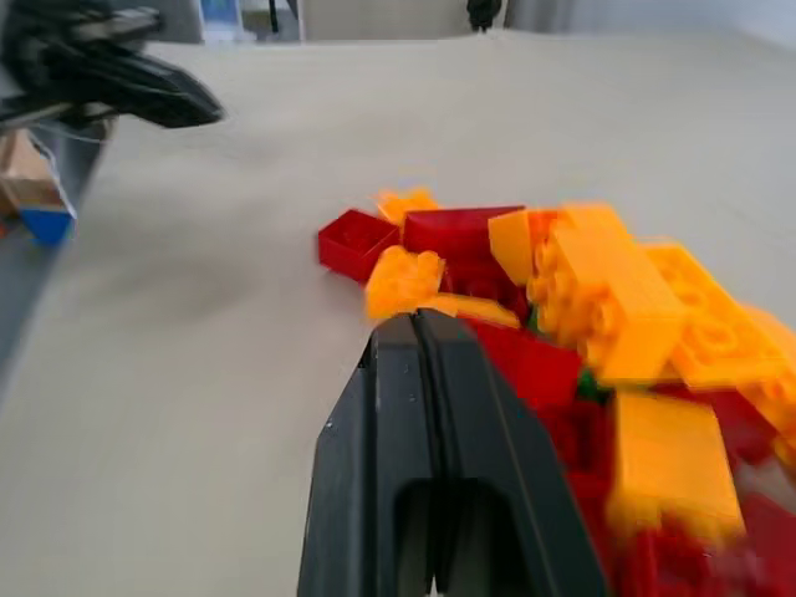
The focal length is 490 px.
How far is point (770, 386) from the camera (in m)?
0.151
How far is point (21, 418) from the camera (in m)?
0.185
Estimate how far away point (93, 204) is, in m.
0.298
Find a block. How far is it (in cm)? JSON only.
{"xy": [673, 475], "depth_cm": 13.4}
